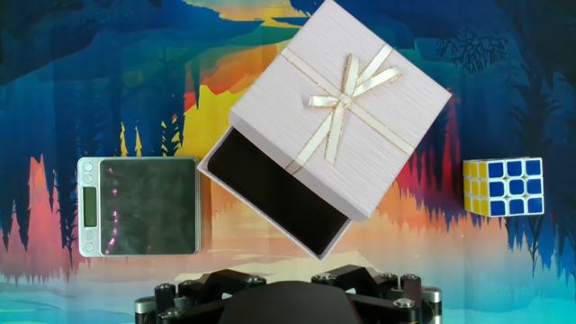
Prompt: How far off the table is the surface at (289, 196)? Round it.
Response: Its height is 5 centimetres.

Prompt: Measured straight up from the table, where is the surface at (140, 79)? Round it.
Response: Its height is 0 centimetres.

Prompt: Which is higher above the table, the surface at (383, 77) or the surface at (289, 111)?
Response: It's the surface at (289, 111).

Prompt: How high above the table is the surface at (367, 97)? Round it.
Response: Its height is 7 centimetres.

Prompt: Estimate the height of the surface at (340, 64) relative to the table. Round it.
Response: Its height is 7 centimetres.

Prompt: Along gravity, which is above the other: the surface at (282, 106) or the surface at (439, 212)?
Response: The surface at (282, 106) is higher.

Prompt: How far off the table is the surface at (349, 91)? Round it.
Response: It's 8 centimetres up.

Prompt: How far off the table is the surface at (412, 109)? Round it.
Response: It's 7 centimetres up.

